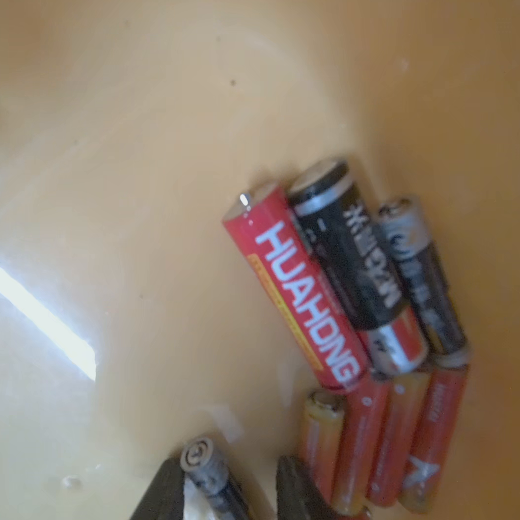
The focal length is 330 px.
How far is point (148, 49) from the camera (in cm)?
6.4
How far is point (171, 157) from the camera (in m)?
0.071
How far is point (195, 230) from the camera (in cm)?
7.5
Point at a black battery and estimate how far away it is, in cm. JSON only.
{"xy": [403, 223], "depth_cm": 7.0}
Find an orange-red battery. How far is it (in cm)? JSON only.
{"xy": [409, 385], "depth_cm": 8.2}
